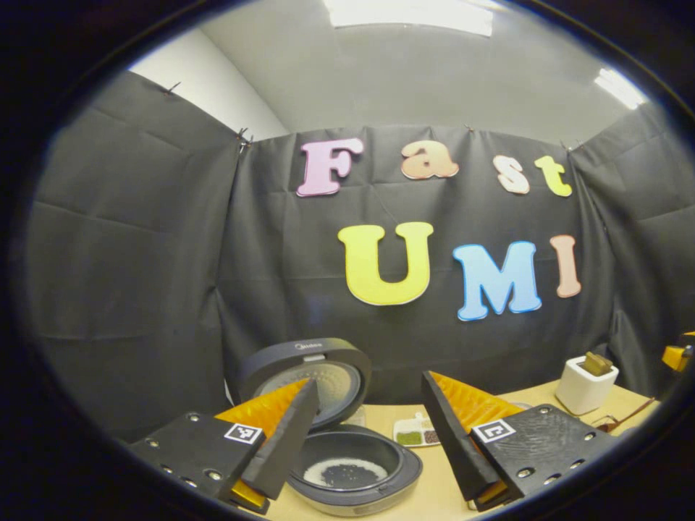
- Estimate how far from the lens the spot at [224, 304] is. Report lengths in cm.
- Depth: 87.5 cm.
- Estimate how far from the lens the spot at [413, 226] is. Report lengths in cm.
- Depth: 84.0 cm.
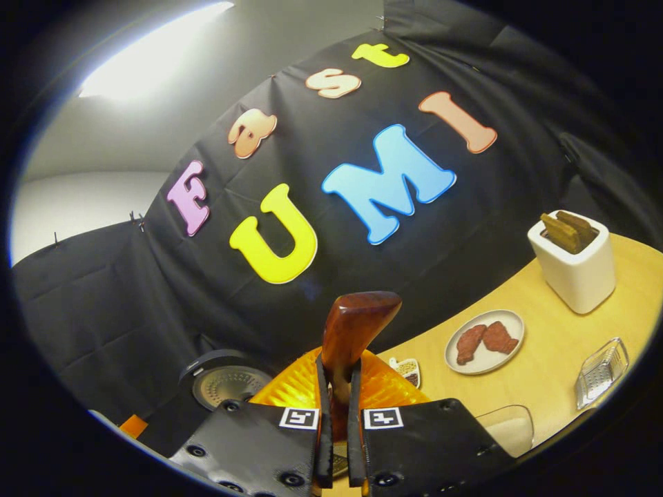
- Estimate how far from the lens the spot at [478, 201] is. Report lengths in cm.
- Depth: 61.9 cm.
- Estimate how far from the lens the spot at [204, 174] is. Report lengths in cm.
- Depth: 91.1 cm.
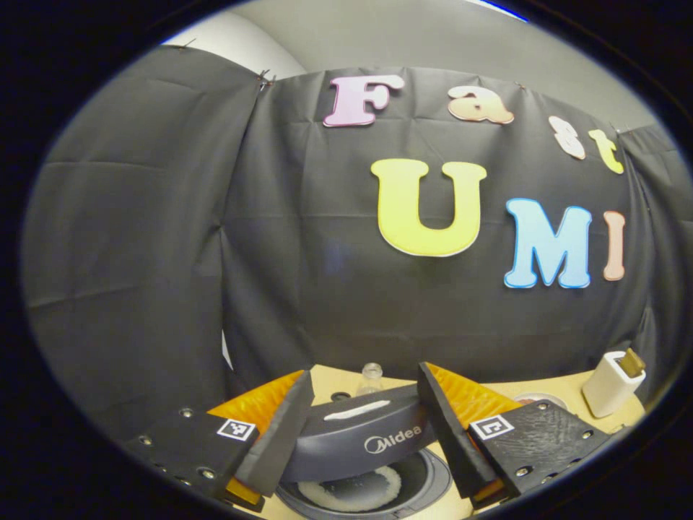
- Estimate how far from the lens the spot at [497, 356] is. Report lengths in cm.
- Depth: 58.8 cm.
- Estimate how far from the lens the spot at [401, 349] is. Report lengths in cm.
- Depth: 67.1 cm.
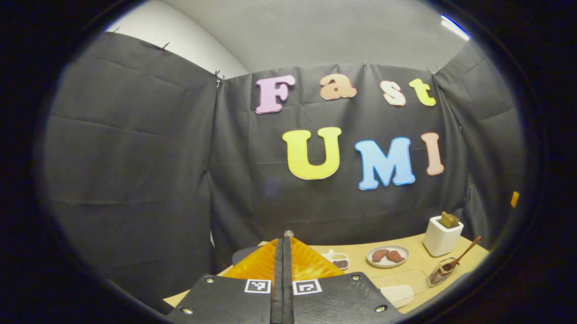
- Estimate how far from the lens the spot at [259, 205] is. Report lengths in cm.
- Depth: 95.6 cm.
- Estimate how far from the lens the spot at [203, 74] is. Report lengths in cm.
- Depth: 102.4 cm.
